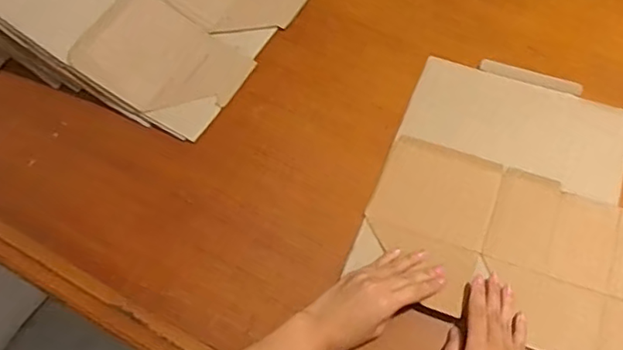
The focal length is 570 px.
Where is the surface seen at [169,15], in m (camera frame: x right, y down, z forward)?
(-0.184, -0.212, 0.773)

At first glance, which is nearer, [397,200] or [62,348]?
[397,200]

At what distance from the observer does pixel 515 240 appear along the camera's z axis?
610 mm

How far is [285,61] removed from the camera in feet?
2.519

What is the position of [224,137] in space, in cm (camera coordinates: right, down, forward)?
(-10.6, -4.9, 74.0)

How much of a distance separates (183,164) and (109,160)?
92 mm

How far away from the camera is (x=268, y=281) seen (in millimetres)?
652

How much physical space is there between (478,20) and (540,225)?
0.306 metres

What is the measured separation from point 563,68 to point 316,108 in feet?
1.085

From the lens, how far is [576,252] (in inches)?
23.33

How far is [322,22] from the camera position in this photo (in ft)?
2.554

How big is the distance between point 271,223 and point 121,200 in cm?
17.8

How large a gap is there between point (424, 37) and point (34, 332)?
1.241 meters

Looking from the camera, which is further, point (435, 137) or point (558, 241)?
point (435, 137)

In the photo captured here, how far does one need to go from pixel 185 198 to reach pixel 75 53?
0.757 feet

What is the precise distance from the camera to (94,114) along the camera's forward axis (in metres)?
0.788

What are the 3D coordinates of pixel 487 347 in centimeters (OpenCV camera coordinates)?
(16.5, 16.0, 52.8)

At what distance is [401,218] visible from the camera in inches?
25.23

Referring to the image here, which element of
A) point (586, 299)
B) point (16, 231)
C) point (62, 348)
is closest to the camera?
point (586, 299)

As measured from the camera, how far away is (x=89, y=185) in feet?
2.419

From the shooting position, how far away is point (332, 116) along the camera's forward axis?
2.372ft

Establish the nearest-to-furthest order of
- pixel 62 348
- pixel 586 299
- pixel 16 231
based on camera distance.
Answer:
pixel 586 299 < pixel 16 231 < pixel 62 348
